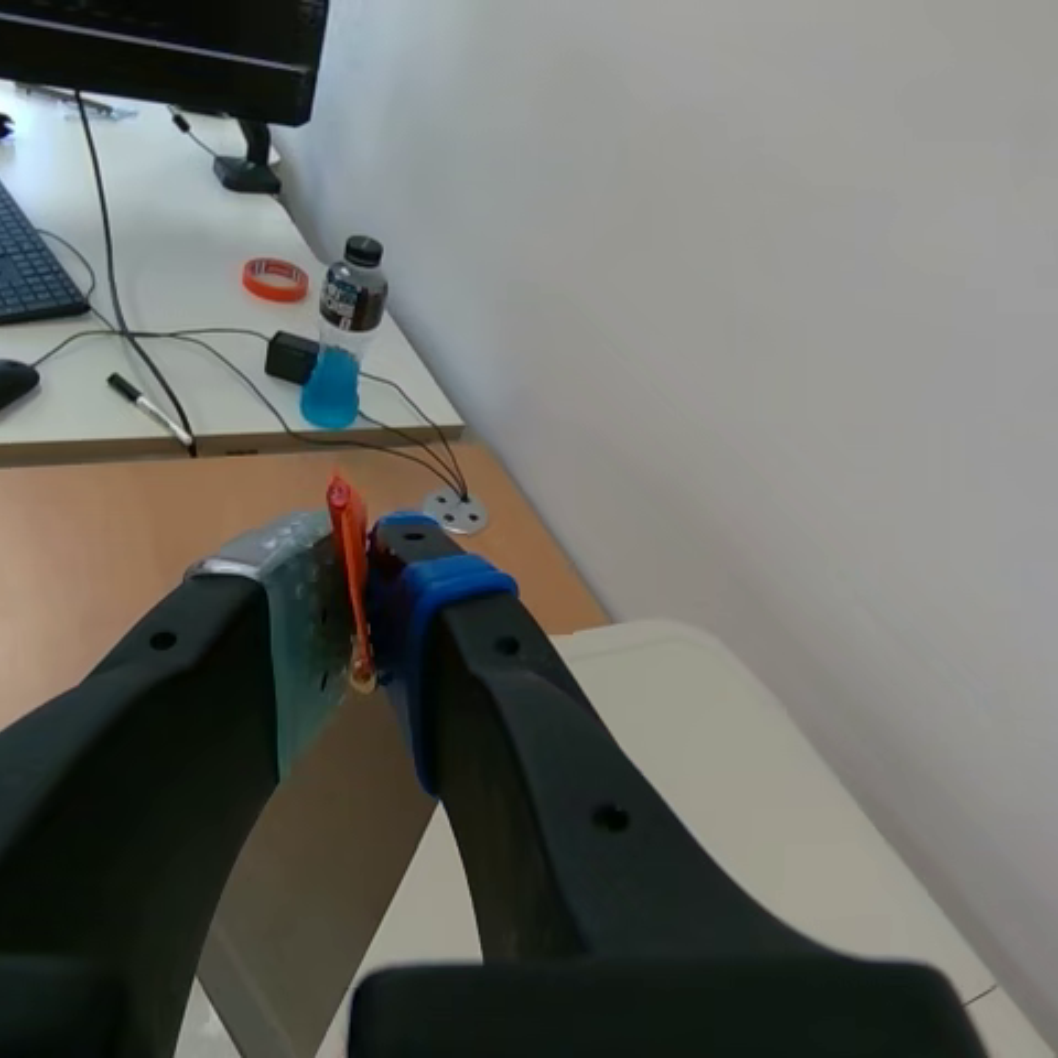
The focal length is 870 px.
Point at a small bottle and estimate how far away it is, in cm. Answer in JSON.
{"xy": [355, 287], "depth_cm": 89.3}
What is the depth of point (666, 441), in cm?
81.4
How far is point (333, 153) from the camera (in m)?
1.394
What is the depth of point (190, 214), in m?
1.302
